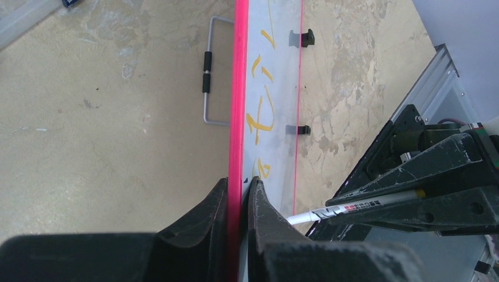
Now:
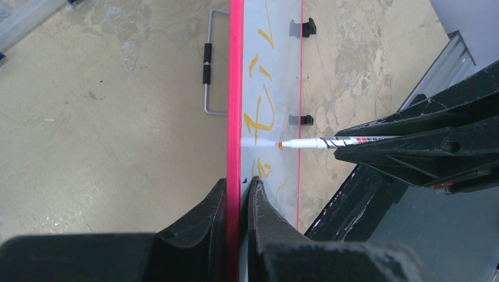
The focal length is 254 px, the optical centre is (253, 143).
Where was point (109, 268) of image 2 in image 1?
on the gripper
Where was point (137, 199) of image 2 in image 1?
[134, 211]
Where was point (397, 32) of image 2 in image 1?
[389, 43]
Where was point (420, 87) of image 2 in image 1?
[409, 97]
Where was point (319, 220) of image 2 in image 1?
[314, 228]
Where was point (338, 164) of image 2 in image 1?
[332, 172]
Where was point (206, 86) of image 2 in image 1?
[206, 94]
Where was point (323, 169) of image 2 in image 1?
[318, 178]
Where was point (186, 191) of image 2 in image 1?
[184, 202]
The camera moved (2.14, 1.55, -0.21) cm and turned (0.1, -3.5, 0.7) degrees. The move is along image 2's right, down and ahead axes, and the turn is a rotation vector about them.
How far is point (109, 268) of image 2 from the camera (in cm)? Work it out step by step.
In image 1: it moves with the camera, so can't triangulate
Estimated depth: about 3.2 cm
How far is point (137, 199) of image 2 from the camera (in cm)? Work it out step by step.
In image 1: (134, 211)
Lens distortion: small
With the camera's turn undone = (134, 211) rotated by (-0.1, 3.5, -0.7) degrees = (153, 211)
Shift in x = 153 - 137 = 16 px
Pixels from centre = 153 - 253 = -100 px
Depth = (focal length * move right - pixels from centre * move ahead) / shift = (254 * 2.14 - (-100) * (-0.21)) / 16 = (543.56 - 21) / 16 = 522.56 / 16 = 32.7 cm
